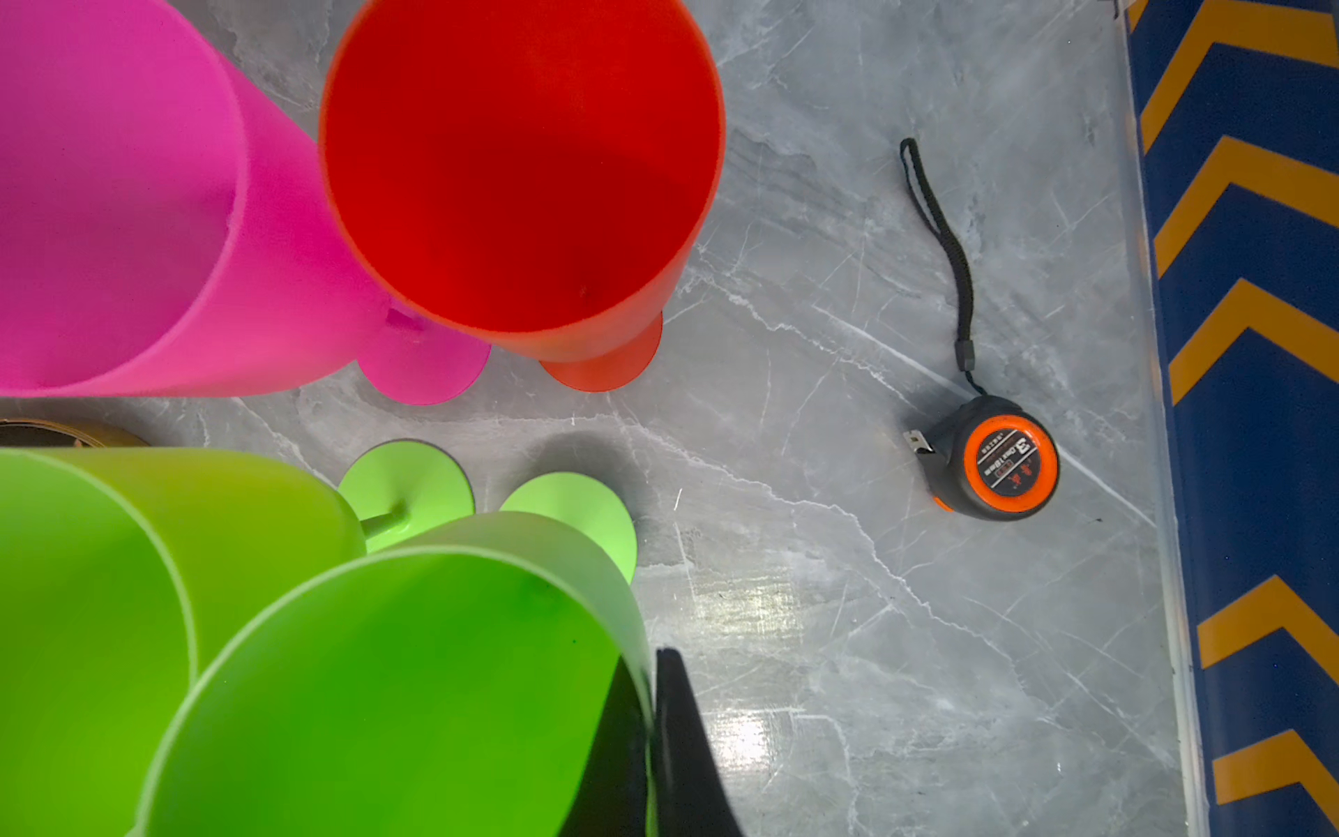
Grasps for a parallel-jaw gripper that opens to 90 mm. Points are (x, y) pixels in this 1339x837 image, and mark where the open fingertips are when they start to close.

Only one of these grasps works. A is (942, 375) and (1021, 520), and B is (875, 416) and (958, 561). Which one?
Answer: A

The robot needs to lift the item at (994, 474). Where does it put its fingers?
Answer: [[914, 399], [1012, 525]]

